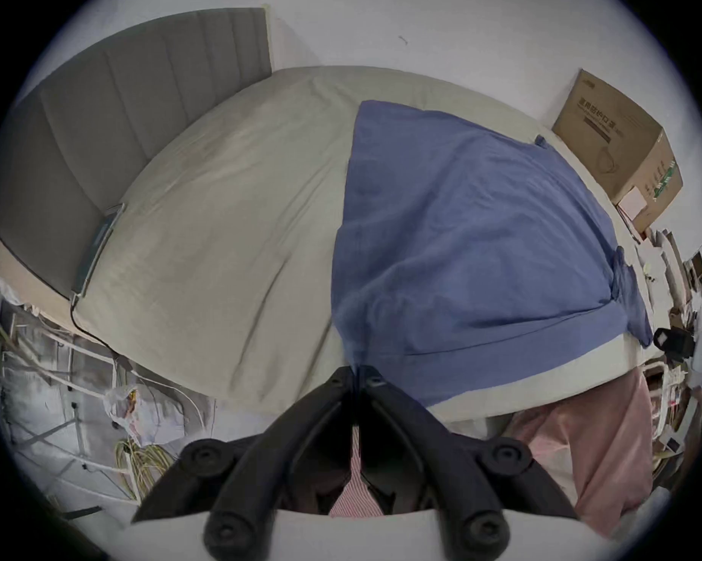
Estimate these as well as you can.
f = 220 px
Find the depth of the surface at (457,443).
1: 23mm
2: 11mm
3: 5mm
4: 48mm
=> 4: 48mm
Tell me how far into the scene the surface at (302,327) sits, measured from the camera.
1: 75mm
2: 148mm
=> 2: 148mm
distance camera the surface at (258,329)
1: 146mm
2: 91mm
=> 1: 146mm
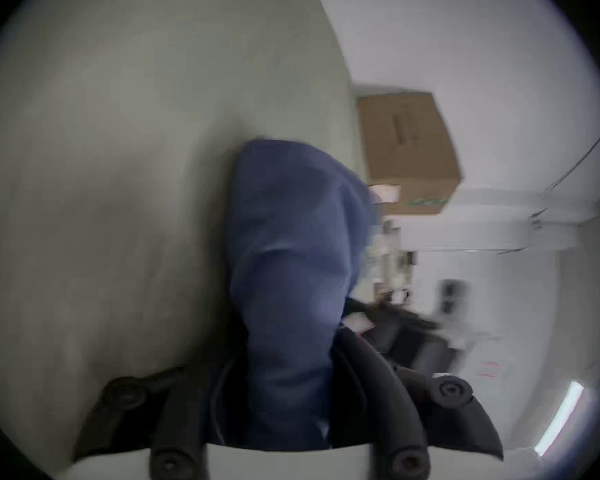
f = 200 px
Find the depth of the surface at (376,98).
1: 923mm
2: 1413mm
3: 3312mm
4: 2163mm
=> 1: 923mm
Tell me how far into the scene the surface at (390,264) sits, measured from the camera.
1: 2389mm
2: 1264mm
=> 2: 1264mm
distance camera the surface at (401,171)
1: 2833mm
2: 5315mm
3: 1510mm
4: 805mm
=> 4: 805mm
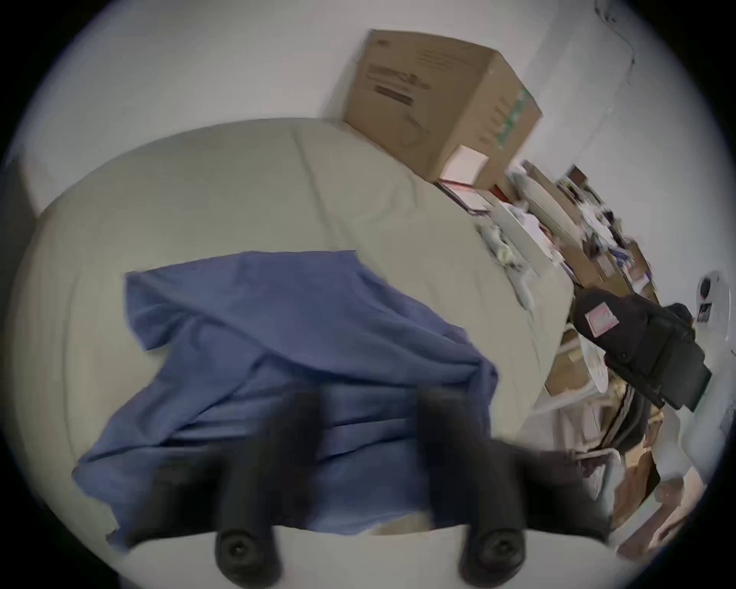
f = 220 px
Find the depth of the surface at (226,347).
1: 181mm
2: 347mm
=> 1: 181mm
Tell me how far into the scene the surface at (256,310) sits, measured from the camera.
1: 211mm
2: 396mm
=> 1: 211mm
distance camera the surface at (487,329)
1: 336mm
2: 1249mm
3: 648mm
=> 1: 336mm
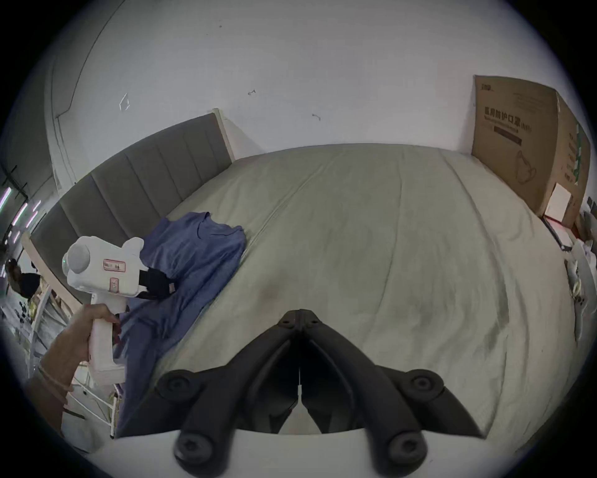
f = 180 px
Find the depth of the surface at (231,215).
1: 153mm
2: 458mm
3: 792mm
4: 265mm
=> 2: 458mm
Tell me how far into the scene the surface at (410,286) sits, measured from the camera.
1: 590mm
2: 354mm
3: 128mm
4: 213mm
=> 4: 213mm
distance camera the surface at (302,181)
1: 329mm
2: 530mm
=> 2: 530mm
